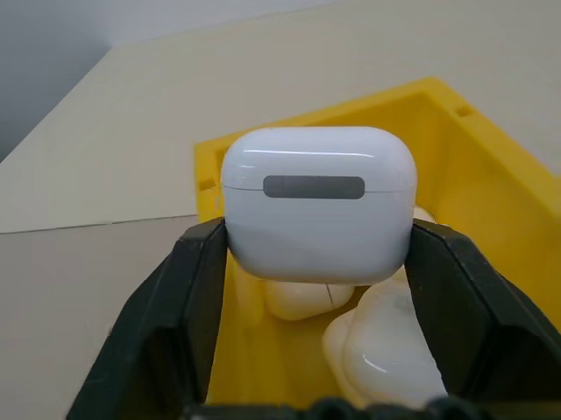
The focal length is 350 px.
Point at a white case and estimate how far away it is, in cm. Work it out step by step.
Position in the image: (316, 202)
Edge pixels: (224, 206), (415, 206)
Size in the image = 415 − 224 = 191 px
Real size ≈ 4.9 cm
Depth = focal length × real size / size in the image = 350 × 4.9 / 191 = 9.0 cm
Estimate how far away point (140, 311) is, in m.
0.063
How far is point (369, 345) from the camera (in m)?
0.111
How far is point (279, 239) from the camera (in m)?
0.089
